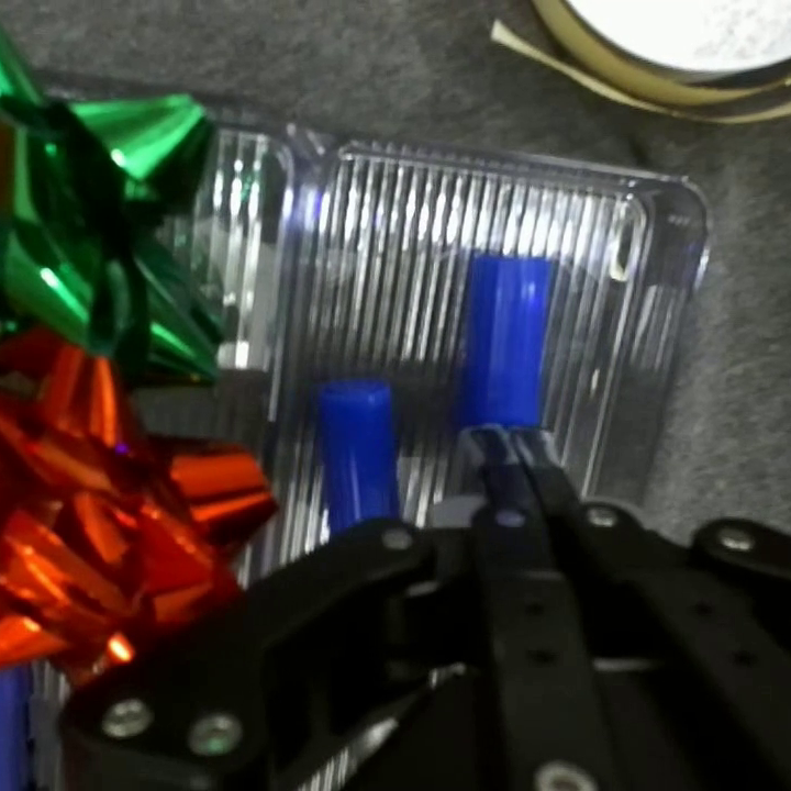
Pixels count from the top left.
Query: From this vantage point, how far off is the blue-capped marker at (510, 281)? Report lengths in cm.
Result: 15
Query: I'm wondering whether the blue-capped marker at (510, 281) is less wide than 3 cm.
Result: yes
